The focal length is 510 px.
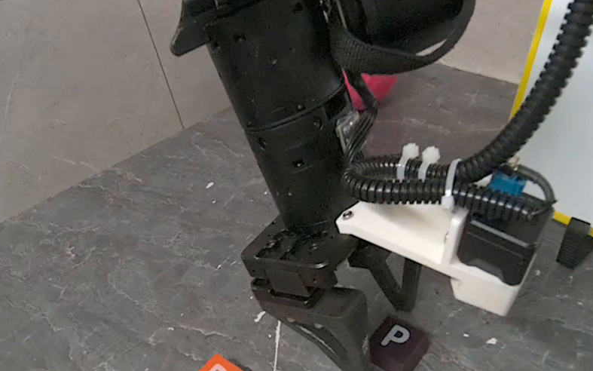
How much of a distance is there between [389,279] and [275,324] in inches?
3.68

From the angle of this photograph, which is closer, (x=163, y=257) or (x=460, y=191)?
(x=460, y=191)

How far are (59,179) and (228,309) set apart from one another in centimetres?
40.4

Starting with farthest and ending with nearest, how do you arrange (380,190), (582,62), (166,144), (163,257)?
(166,144) > (163,257) > (582,62) > (380,190)

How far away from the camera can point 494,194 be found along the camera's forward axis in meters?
0.197

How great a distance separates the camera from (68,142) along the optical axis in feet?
2.233

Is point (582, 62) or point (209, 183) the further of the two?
point (209, 183)

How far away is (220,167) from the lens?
57.4 centimetres

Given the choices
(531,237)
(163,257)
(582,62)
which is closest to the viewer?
(531,237)

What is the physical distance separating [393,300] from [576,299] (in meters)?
0.119

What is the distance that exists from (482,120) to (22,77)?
0.523 meters

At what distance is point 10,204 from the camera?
66.0cm

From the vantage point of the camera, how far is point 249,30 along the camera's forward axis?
0.230m

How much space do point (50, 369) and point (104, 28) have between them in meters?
0.428

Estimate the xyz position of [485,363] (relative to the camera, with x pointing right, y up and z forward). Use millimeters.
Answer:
(117, -102, 292)

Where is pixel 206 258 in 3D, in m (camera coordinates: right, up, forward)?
(-0.078, -0.062, 0.442)

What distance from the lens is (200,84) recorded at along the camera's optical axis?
0.764 meters

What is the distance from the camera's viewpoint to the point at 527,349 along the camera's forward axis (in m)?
0.294

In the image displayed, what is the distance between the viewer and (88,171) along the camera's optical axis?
70.1cm

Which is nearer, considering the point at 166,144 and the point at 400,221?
the point at 400,221

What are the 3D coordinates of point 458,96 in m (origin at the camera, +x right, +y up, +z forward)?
(0.181, 0.088, 0.576)

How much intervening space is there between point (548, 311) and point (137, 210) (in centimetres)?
40.0

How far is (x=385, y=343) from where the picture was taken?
308 mm
